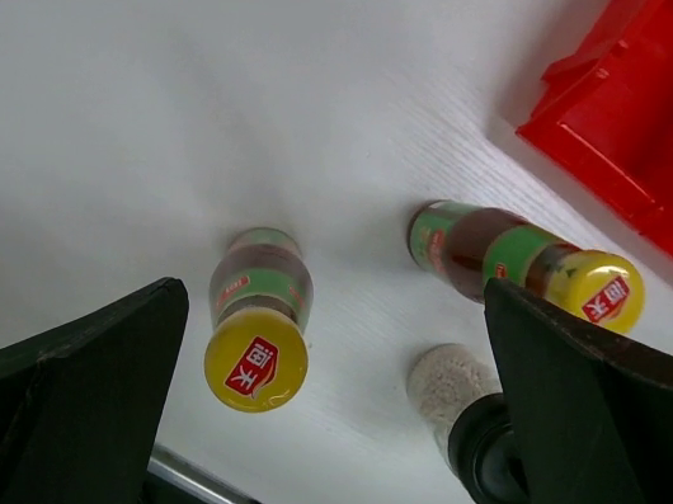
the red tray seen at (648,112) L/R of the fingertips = right
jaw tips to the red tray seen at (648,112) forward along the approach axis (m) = 0.220
